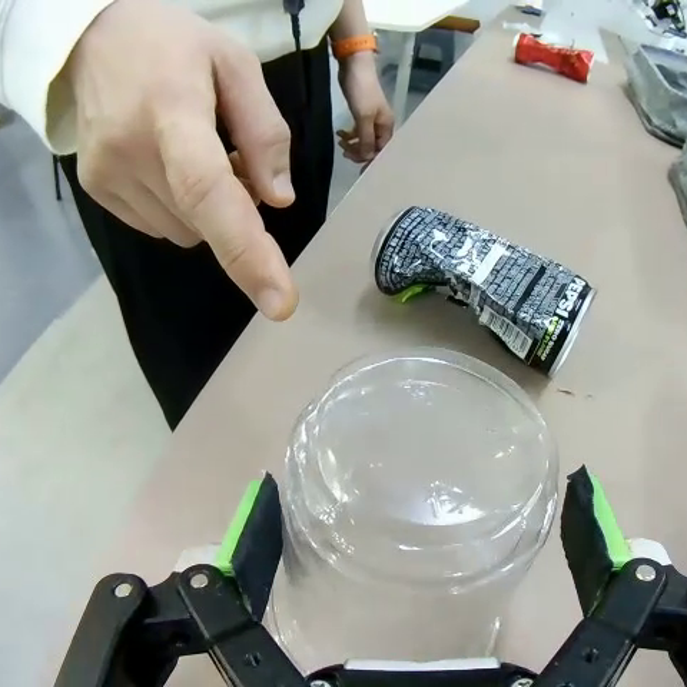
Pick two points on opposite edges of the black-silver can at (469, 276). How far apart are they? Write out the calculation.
Real size ≈ 10.9 cm
Opposite edges: (380, 233), (577, 330)
Size in the image = √((577 − 380)² + (330 − 233)²) = 220 px
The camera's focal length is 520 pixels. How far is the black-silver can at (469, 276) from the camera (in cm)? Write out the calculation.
Distance = focal length × real size / size in the image = 520 × 10.9 / 220 = 25.8 cm
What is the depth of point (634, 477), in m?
0.23
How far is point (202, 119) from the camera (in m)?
0.16
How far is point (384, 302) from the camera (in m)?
0.29
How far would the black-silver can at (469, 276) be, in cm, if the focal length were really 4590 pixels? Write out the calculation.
Distance = focal length × real size / size in the image = 4590 × 10.9 / 220 = 227.4 cm
